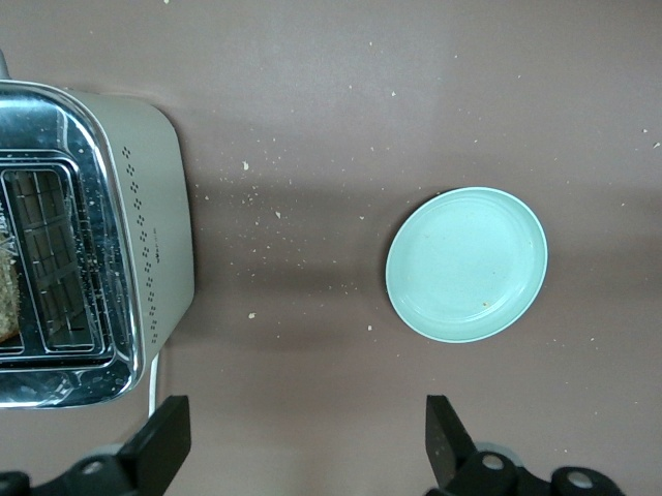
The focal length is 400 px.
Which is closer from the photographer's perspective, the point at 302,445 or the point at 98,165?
the point at 98,165

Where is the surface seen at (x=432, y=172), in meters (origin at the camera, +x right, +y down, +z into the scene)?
(0.115, -0.094, 0.467)

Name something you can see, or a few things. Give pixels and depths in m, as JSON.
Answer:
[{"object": "empty mint-green plate", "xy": [469, 264], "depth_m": 0.500}, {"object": "brown bread slice", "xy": [7, 293], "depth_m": 0.289}]

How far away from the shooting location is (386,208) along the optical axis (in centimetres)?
47.7

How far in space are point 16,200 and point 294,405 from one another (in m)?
0.406

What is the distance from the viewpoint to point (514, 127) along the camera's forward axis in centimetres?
45.8

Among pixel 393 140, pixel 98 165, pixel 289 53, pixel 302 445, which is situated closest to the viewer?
pixel 98 165

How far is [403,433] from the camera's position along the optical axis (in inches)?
22.81

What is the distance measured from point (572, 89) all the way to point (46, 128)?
50.5 centimetres

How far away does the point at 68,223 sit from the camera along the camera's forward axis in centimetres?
27.7

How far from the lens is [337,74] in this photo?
429 millimetres

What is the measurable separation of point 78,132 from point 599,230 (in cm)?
56.1

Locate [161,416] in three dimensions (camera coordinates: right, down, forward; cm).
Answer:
(-5.6, 5.4, 13.0)

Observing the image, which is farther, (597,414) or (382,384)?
(597,414)

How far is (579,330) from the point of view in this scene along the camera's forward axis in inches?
21.49

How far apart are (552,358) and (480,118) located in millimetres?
347

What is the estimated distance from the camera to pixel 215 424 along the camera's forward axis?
1.810 feet

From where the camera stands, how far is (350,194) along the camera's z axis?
469 mm
